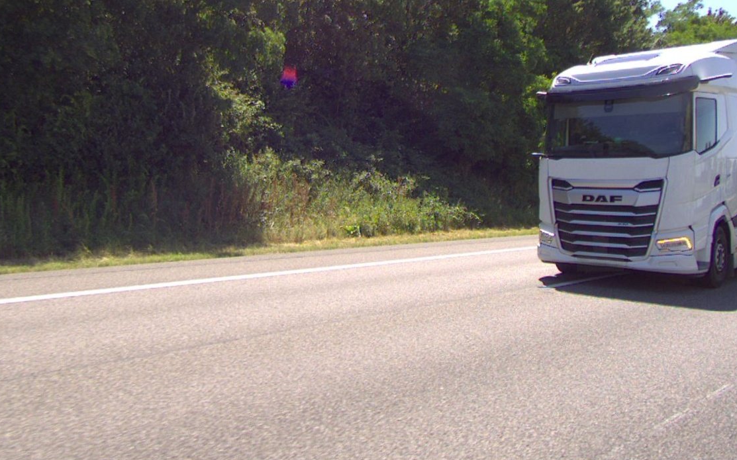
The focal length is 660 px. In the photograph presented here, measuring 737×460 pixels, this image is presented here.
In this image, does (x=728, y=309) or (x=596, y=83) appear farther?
(x=596, y=83)

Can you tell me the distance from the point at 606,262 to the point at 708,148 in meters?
2.24

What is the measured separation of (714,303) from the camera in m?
9.35

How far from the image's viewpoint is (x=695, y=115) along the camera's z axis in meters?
10.5

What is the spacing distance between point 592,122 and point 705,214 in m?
2.84

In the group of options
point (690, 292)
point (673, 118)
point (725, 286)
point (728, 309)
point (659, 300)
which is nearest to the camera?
point (728, 309)

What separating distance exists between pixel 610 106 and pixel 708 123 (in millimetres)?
1530

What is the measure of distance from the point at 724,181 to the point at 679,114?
212cm

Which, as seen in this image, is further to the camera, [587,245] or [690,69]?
[587,245]

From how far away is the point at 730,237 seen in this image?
11.5 meters

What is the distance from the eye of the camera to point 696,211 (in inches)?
412

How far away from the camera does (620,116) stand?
12906 millimetres

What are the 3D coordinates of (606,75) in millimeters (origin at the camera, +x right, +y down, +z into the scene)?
(4187, -2469, 11252)

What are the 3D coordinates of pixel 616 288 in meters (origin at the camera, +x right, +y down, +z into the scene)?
(3.97, 0.81, 10.51)

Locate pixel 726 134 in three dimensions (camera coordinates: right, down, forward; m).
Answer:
(5.94, -1.50, 11.18)

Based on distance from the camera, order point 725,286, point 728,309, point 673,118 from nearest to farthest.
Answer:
point 728,309, point 725,286, point 673,118

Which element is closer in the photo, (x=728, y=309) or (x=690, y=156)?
(x=728, y=309)

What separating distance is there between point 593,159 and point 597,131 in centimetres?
166

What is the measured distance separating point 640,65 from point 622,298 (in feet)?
12.6

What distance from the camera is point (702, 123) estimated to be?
11506 millimetres

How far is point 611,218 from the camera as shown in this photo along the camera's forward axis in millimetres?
11070

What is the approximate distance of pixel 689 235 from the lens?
414 inches

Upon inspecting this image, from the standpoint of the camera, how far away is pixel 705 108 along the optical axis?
10.6 meters
